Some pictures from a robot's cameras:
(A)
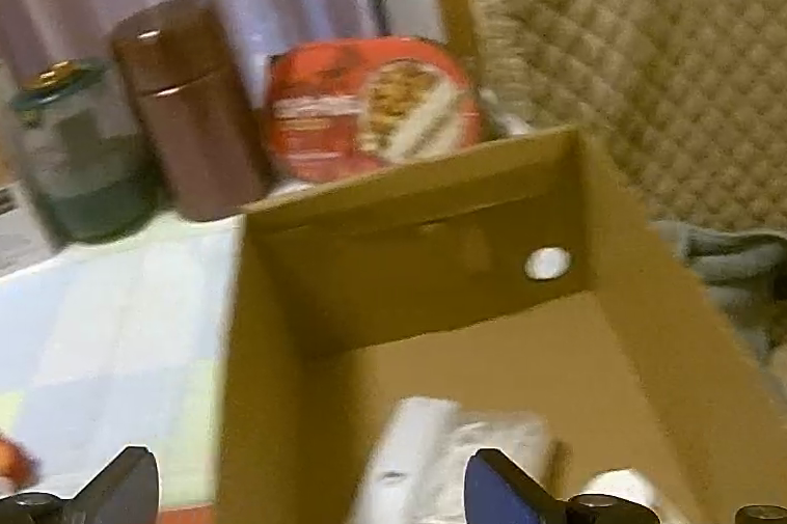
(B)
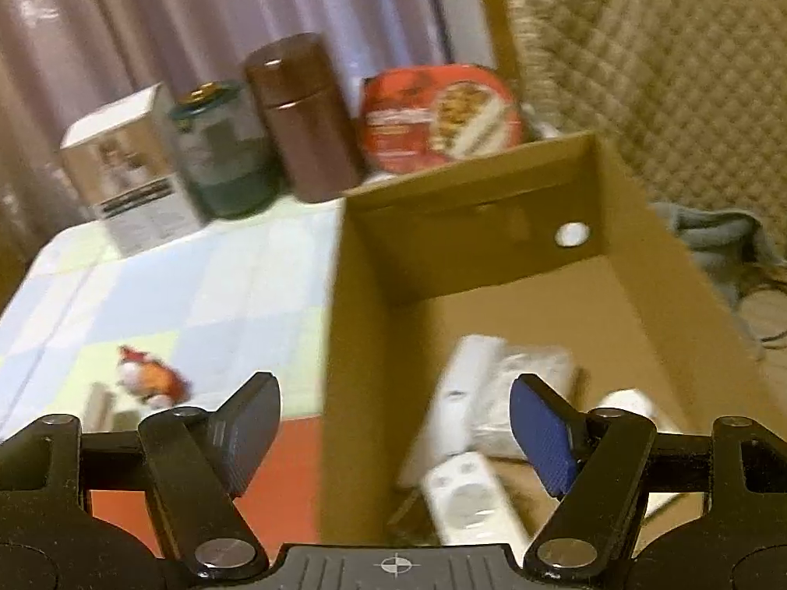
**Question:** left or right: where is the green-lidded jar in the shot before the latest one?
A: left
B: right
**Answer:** A

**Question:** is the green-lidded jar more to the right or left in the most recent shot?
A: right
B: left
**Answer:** B

